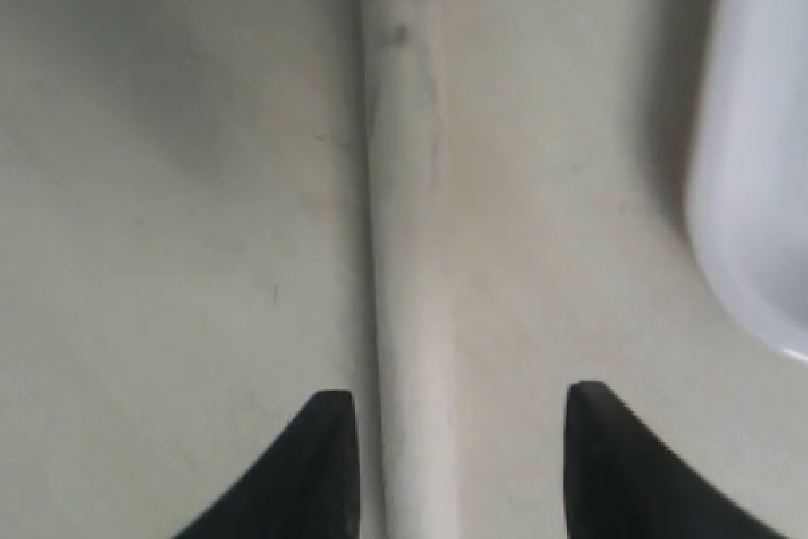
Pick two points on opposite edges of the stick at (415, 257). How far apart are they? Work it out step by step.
Actual size ≈ 1.3 cm
Edge pixels: (374, 259), (444, 257)
Size in the image = √((444 - 374)² + (259 - 257)²) = 70 px
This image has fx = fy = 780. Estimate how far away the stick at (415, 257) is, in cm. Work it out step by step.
Depth = focal length · actual size / size in the image = 780 · 1.3 / 70 = 14.5 cm
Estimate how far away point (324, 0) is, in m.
0.14
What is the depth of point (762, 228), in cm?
14.8
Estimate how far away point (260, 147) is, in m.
0.15
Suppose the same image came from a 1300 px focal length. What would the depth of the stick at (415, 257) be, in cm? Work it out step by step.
Depth = focal length · actual size / size in the image = 1300 · 1.3 / 70 = 24.1 cm
